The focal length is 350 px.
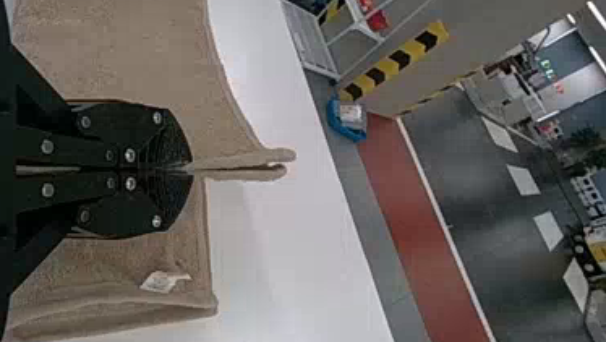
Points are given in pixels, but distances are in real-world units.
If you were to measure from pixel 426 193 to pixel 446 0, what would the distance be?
1.530 m

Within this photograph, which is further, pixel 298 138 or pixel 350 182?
pixel 350 182

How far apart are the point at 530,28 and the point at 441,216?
1.532 m

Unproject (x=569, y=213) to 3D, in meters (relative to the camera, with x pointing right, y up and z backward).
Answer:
(6.946, -1.100, -8.958)

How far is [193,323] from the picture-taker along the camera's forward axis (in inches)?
11.78

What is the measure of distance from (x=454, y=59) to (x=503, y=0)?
0.498m

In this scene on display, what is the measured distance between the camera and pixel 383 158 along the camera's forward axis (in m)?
2.637

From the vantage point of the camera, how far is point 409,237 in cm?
239.4

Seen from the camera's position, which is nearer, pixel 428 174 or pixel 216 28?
pixel 216 28

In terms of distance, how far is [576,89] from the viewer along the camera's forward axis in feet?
35.118

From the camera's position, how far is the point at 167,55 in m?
0.376

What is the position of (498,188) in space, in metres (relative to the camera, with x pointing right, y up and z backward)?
(2.712, -0.248, -4.810)

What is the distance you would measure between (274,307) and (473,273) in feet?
9.953

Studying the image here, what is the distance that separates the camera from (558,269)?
17.193 ft

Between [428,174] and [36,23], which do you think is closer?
[36,23]

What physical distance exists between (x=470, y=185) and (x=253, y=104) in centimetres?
402.7

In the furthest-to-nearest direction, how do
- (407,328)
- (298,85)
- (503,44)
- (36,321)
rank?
(503,44) > (407,328) > (298,85) > (36,321)

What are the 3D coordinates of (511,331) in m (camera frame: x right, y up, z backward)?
(1.777, -1.370, -2.956)

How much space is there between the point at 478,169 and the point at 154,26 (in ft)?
15.775

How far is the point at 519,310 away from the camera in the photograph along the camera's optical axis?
3.305 metres

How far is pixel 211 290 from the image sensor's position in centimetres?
31.2

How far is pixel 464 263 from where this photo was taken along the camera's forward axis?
112.65 inches

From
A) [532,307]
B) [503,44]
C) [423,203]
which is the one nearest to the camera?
[503,44]
